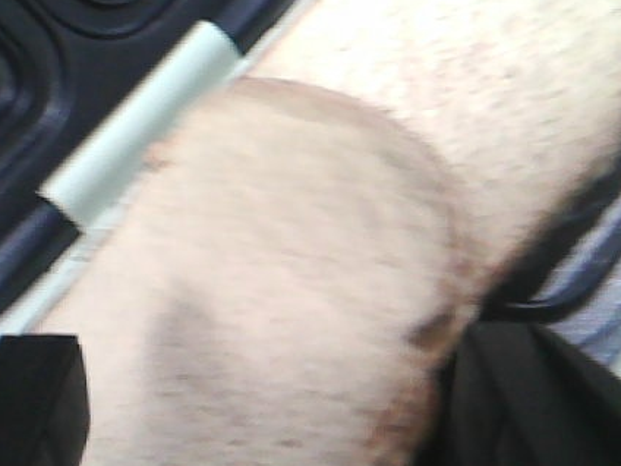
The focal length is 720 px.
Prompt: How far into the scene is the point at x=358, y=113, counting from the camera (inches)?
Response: 6.9 inches

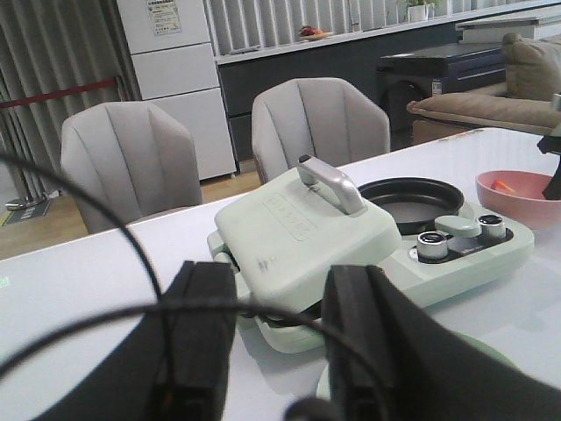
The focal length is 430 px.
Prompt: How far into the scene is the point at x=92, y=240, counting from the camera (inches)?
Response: 33.3 inches

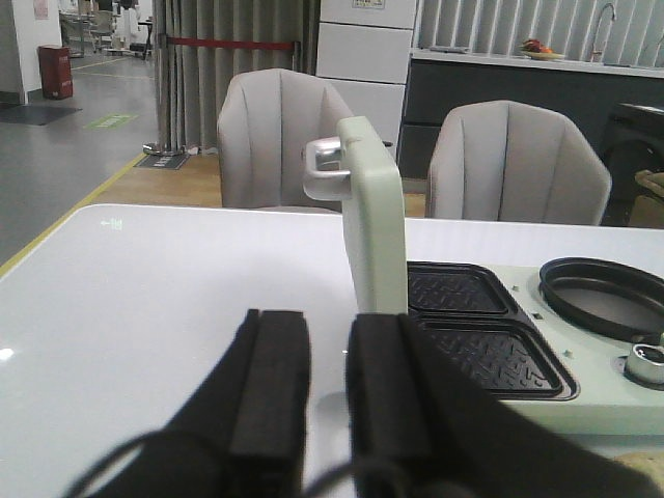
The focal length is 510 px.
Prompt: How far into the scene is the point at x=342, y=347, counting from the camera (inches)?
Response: 22.1 inches

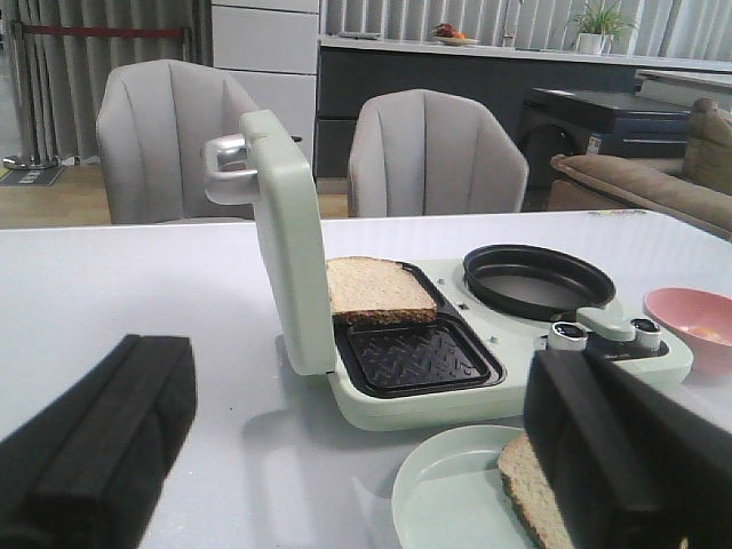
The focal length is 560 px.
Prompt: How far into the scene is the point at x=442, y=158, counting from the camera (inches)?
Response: 58.8 inches

